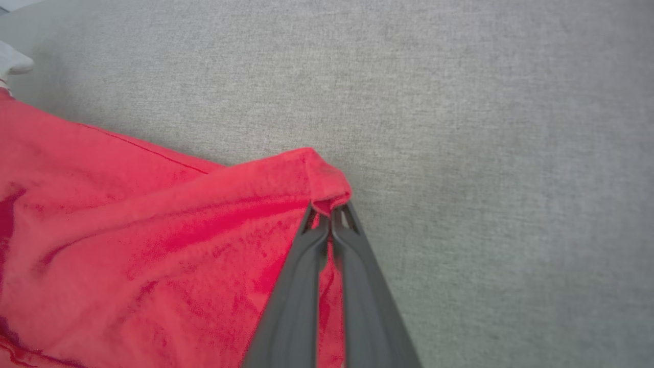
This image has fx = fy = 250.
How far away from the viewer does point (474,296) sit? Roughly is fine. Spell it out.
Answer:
Twelve centimetres.
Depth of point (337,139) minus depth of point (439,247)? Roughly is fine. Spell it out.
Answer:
Two centimetres.
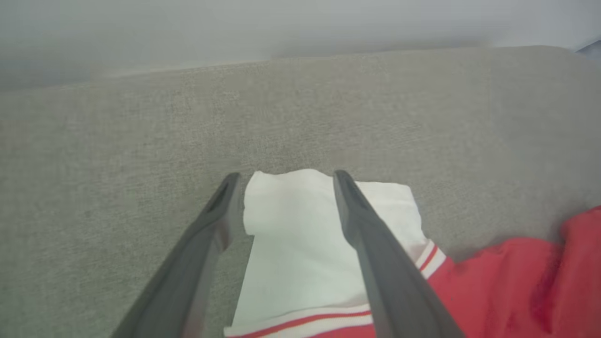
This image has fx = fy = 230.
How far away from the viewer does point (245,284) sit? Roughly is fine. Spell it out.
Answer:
Sixteen centimetres.
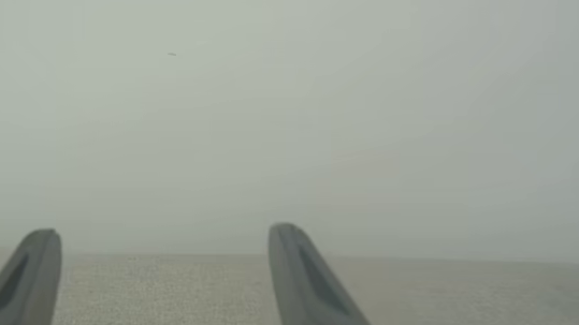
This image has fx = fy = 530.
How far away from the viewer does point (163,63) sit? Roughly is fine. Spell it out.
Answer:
Fifty-eight centimetres.
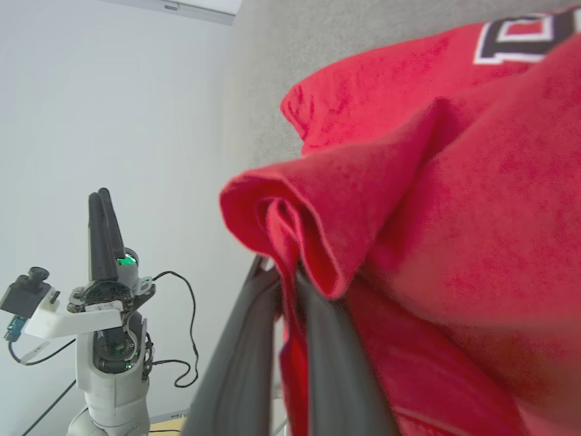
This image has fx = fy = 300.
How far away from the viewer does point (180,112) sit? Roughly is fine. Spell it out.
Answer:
Seventy-eight centimetres.
